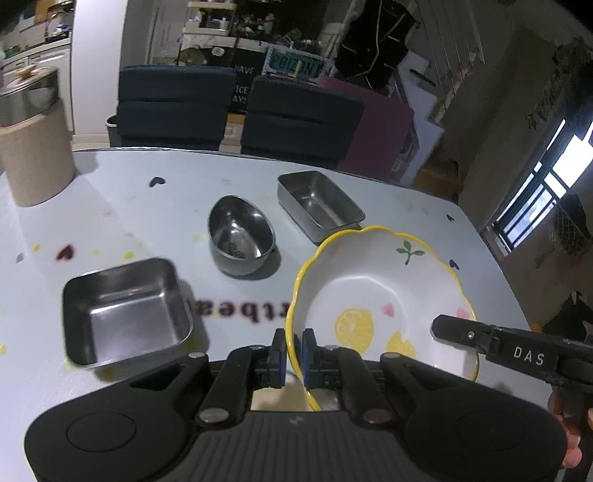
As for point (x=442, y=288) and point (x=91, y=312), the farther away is point (x=91, y=312).
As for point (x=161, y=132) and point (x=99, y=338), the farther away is point (x=161, y=132).
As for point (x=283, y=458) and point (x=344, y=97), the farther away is point (x=344, y=97).
